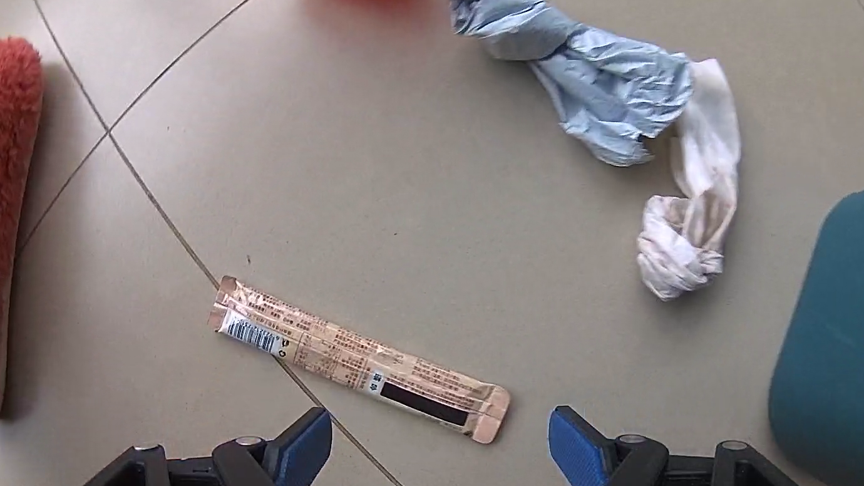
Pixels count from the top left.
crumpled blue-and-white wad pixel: (608, 94)
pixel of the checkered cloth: not in the image
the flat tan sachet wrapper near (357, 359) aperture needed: 2.6 cm
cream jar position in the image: cream jar not found
